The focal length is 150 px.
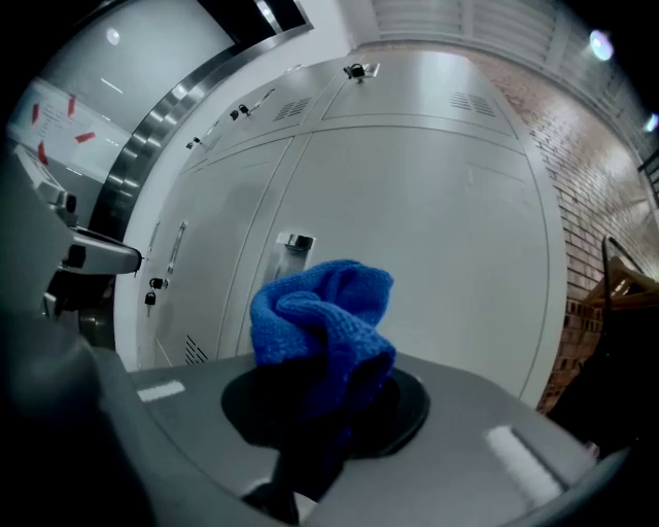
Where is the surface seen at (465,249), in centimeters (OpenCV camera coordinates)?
(9.7, -1.0, 9.0)

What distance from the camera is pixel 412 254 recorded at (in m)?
0.103

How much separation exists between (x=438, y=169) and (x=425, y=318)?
0.125 m

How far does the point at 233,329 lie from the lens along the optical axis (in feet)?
0.462

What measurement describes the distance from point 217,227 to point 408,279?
237 mm

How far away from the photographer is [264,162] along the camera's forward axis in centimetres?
18.8

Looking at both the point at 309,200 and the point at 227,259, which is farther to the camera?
the point at 227,259

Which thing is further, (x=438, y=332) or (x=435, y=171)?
(x=435, y=171)

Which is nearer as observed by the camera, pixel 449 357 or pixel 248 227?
pixel 449 357

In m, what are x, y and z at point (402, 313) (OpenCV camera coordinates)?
(0.048, 0.034, 0.097)

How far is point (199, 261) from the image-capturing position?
189 mm

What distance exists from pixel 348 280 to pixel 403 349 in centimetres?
6.0

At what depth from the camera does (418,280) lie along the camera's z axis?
9.8 centimetres

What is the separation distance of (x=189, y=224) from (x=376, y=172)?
32.5cm

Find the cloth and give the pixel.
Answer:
(323, 308)

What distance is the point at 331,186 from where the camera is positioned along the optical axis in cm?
13.9

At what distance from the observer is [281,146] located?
18.5 cm

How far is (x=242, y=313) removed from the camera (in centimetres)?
14.1
